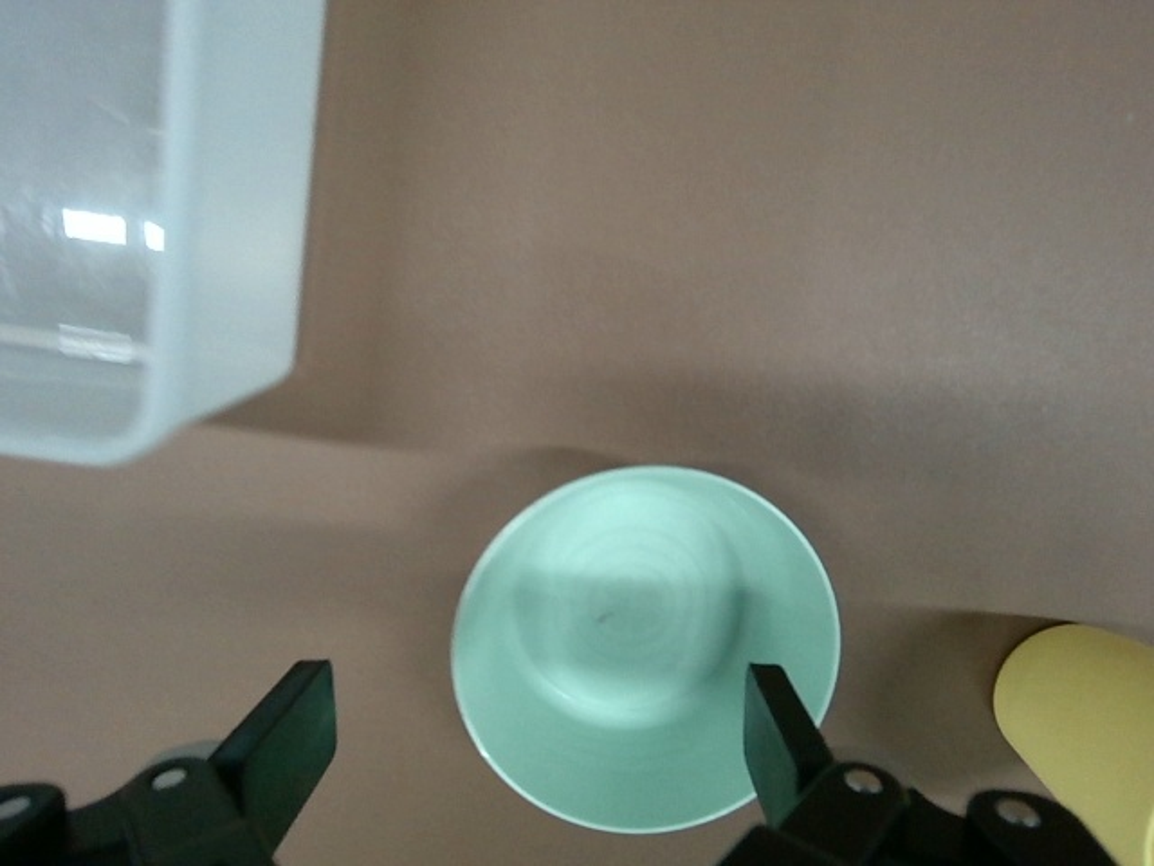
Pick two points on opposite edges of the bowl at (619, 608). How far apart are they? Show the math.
Real span ≈ 11.9 cm
Edges: (515, 790), (769, 502)
Apparent span = sqrt((769 - 515)^2 + (790 - 502)^2) = 384 px
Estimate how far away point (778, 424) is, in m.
0.249
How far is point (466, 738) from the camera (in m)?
0.262
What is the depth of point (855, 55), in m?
0.231
